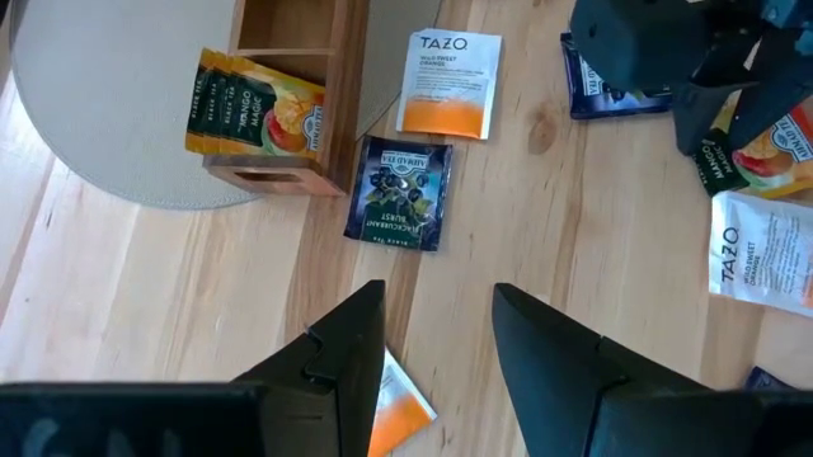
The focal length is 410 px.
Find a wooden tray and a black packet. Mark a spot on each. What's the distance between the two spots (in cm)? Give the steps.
Wooden tray: pixel (299, 76), depth ≈ 27.4 cm
Black packet: pixel (400, 191), depth ≈ 29.1 cm
Difference across the image ≈ 10.1 cm
Depth difference = 29.1 - 27.4 = 1.7 cm
Total distance = √(difference across the image² + depth difference²) = √(10.1² + 1.7²) = 10.2 cm
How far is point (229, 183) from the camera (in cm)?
28.8
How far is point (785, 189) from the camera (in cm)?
25.8
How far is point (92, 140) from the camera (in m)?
0.336
